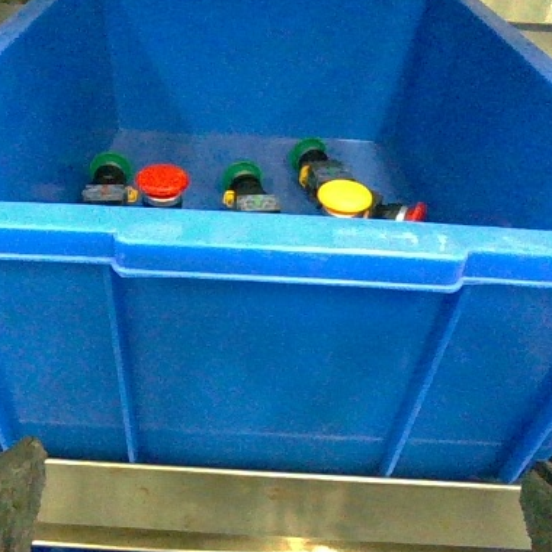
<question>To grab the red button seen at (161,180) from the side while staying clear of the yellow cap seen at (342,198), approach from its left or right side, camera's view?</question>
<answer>Left.</answer>
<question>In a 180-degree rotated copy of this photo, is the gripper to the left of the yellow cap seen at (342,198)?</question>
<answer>No.</answer>
